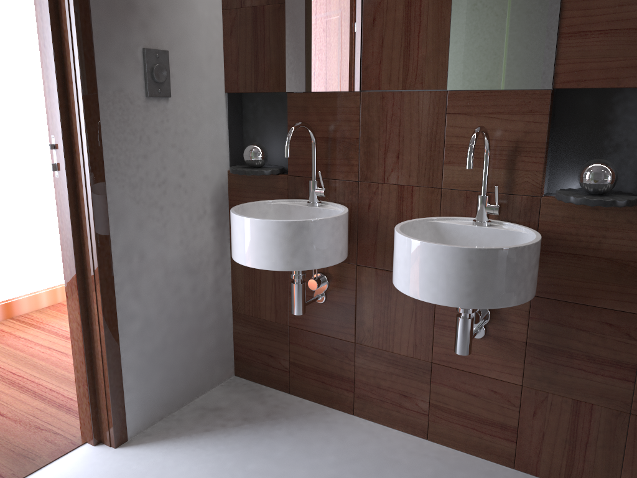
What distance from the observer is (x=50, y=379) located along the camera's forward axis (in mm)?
2509

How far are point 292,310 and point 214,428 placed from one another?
57 centimetres

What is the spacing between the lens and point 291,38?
2.04 meters

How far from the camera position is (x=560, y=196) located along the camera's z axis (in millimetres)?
1597

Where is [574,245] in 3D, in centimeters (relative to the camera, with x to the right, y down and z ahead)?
(77, 2, 166)

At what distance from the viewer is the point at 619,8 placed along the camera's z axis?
1.49 meters

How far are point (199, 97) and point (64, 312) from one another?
1.88 metres

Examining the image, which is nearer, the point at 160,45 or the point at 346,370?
the point at 160,45

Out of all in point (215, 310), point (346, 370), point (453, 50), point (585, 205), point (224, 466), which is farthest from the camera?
point (215, 310)

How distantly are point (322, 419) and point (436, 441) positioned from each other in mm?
451

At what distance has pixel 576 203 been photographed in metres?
1.54

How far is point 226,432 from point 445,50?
5.20ft

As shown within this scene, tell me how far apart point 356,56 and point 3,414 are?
1968 millimetres

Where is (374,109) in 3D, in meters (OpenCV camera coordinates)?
(0.19, -0.45, 1.92)

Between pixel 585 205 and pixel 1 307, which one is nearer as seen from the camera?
pixel 585 205

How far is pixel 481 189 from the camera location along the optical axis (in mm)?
1724

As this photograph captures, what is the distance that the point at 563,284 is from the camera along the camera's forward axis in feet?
5.58

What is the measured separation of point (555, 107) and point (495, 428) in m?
1.09

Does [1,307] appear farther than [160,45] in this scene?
Yes

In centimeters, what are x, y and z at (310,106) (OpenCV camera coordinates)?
(-3, -49, 206)

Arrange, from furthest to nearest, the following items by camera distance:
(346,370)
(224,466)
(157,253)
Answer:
(346,370) → (157,253) → (224,466)

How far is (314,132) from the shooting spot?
6.56 ft

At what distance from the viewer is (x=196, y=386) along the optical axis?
235 centimetres
